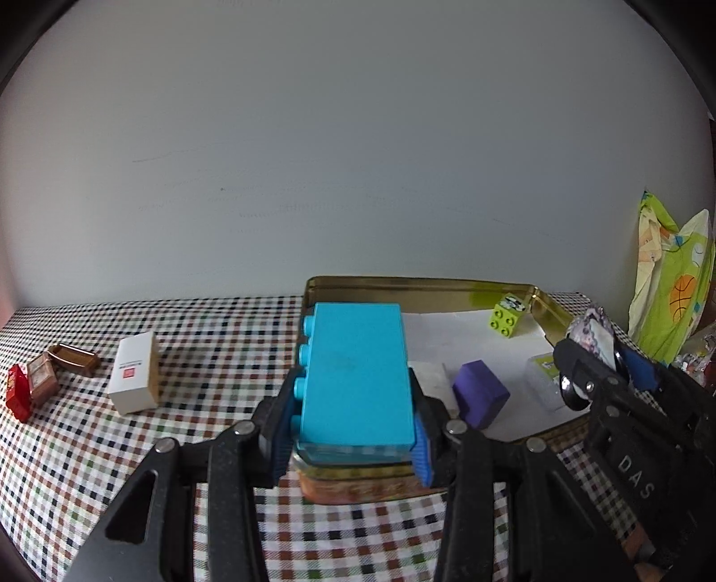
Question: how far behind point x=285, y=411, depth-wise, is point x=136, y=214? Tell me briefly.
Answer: The gap is 0.147 metres.

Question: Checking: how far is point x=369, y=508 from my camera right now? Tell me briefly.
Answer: 0.119 metres or so.

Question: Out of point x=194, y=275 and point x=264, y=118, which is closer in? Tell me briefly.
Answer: Point x=264, y=118, it seems.

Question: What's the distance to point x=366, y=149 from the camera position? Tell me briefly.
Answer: Roughly 0.246 metres from the viewpoint.

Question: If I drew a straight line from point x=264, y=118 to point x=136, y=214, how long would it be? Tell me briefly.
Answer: My estimate is 0.179 metres.

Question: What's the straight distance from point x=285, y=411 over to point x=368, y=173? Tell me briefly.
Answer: 0.248 metres or so.

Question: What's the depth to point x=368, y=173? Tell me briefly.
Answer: Estimated at 0.260 metres.

